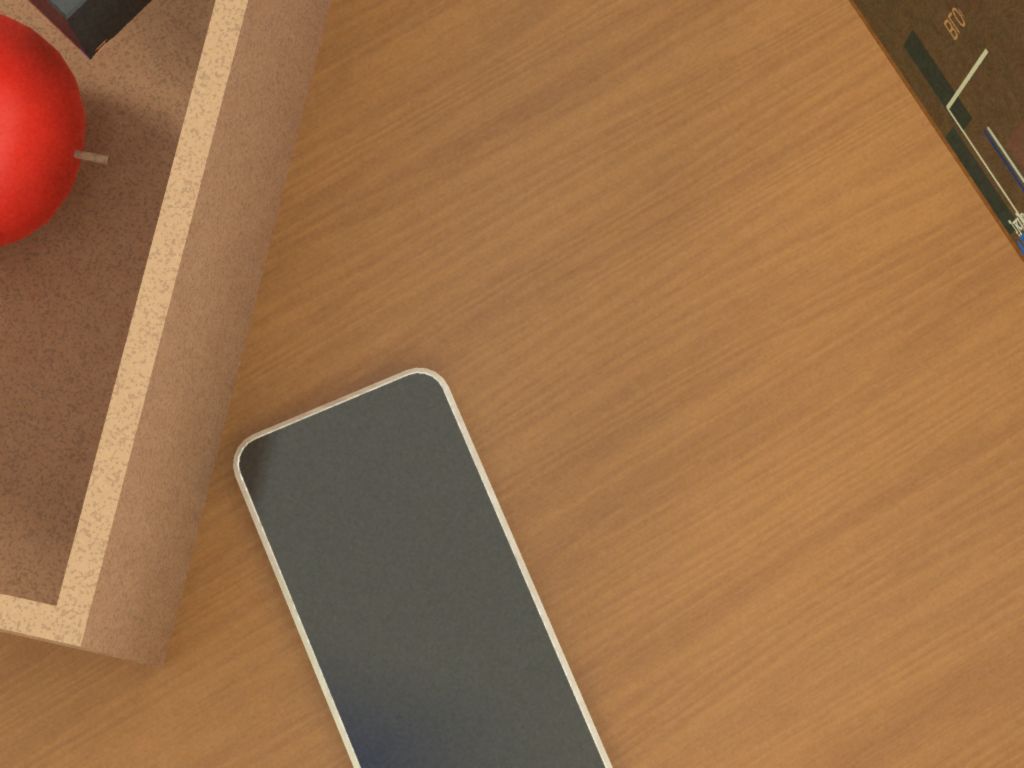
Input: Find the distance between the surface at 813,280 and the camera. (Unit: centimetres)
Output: 62.5 centimeters.
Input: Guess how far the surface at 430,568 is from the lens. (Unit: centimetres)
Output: 59.9 centimeters.
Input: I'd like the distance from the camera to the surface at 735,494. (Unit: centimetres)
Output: 61.2 centimeters.
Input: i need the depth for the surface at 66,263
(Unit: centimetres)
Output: 62.2 centimeters.
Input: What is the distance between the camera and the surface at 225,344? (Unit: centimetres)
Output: 58.7 centimeters.
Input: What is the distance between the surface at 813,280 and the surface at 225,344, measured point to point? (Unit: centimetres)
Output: 18.5 centimeters.
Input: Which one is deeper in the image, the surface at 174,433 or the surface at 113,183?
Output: The surface at 113,183.
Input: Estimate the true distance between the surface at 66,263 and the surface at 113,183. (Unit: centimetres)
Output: 2.9 centimeters.
